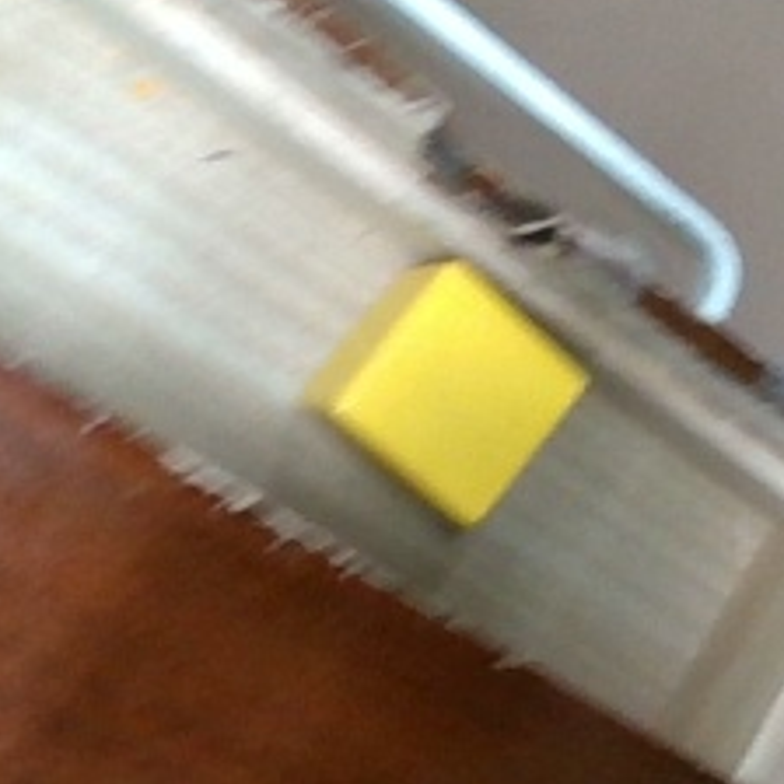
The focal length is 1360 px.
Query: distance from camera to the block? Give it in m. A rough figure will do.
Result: 0.36
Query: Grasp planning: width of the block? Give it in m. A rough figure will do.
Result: 0.06
